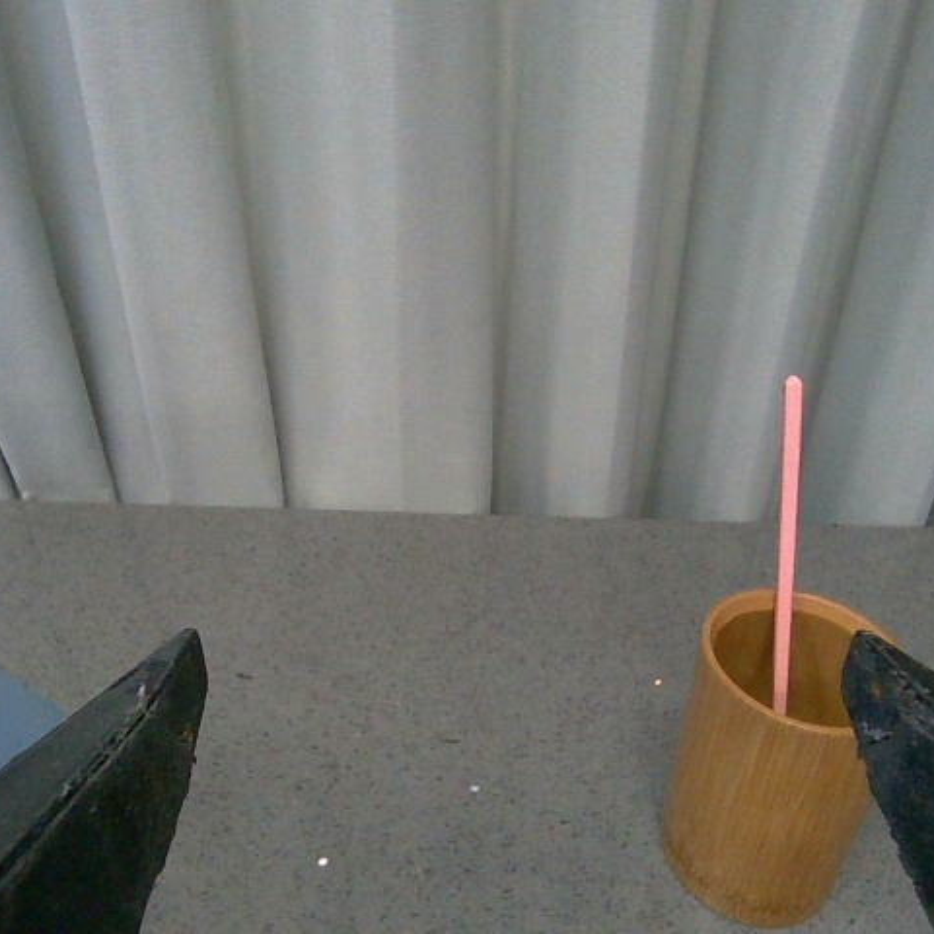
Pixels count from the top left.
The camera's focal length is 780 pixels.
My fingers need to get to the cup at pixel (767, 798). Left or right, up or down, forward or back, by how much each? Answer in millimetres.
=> right: 118 mm, then down: 193 mm, then forward: 124 mm
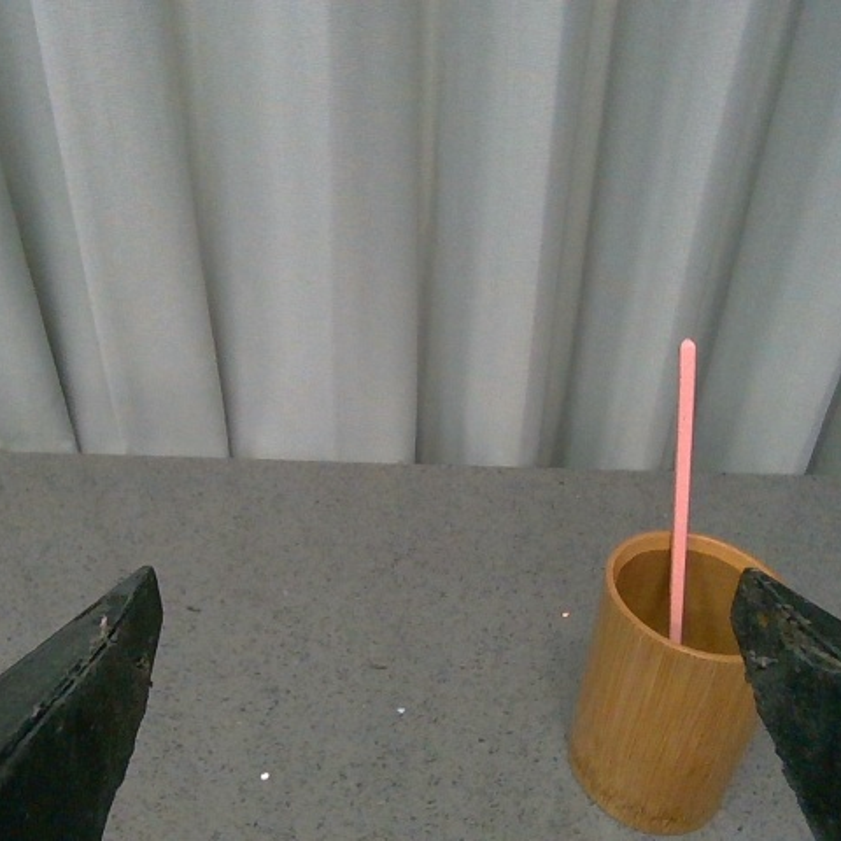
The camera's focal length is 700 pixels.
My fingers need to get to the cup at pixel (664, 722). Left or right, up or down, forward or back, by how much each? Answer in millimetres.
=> right: 119 mm, then down: 195 mm, then forward: 124 mm
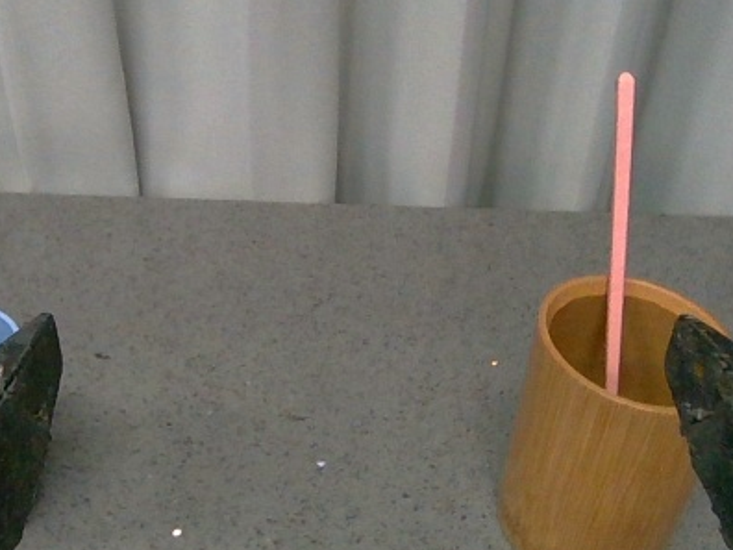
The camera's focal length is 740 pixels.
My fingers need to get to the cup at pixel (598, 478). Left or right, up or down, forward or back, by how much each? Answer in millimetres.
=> right: 121 mm, then down: 196 mm, then forward: 124 mm
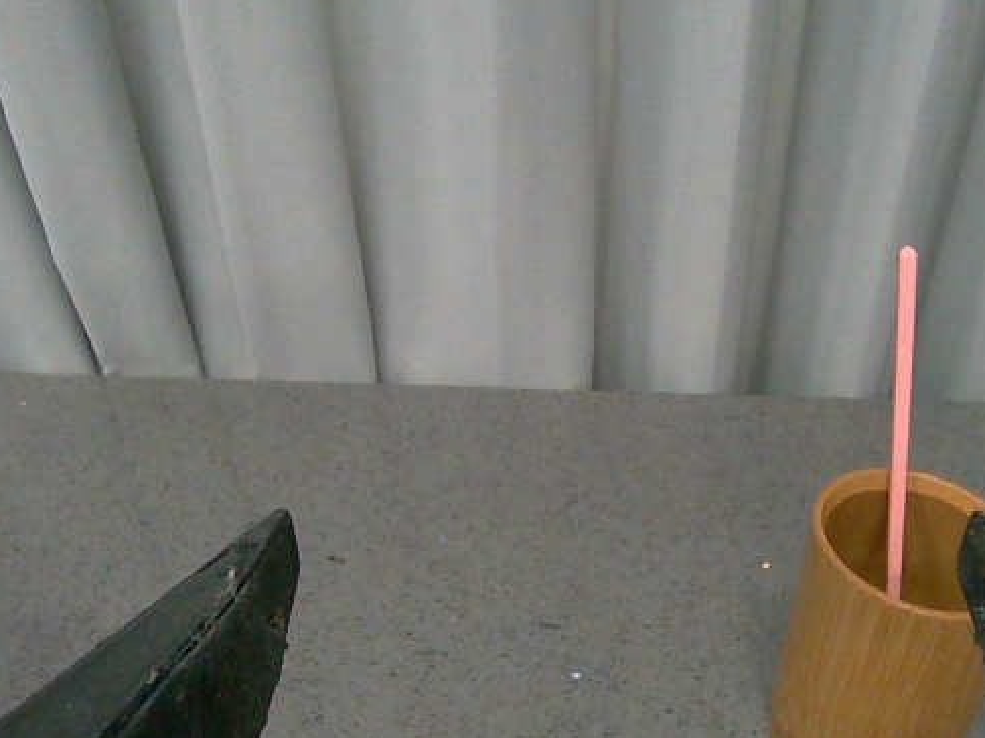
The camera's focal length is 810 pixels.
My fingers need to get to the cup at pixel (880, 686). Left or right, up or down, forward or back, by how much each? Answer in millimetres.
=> right: 118 mm, then down: 192 mm, then forward: 124 mm
